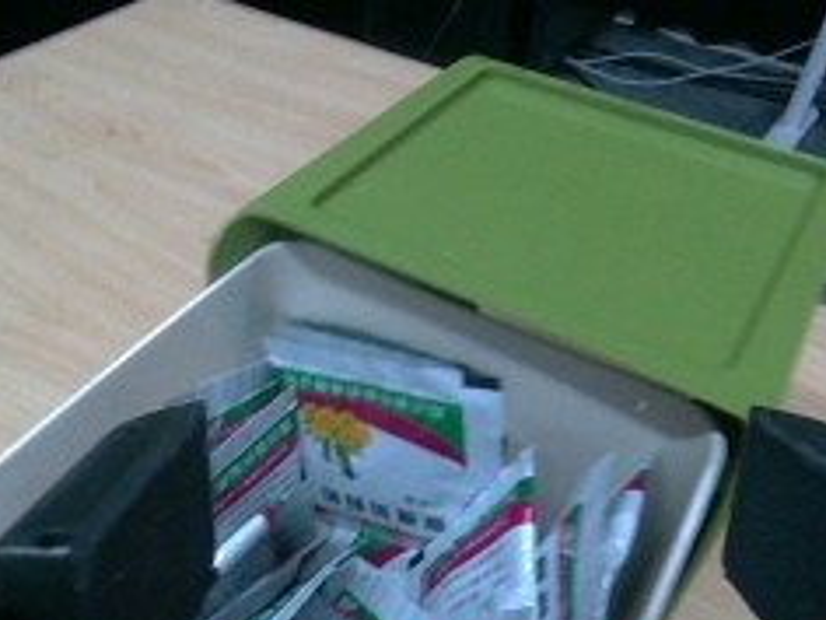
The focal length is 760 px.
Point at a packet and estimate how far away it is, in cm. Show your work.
Location: (397, 415)
Endpoints: (297, 412), (500, 468)
Size in pixels = √((500 - 297)² + (468 - 412)²) = 211 px
True size ≈ 6.1 cm
Depth = focal length · true size / size in pixels = 760 · 6.1 / 211 = 22.0 cm
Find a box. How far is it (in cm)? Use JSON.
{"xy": [537, 229], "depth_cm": 20.6}
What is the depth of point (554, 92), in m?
0.257
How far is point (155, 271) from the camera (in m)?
0.387
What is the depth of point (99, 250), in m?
0.397
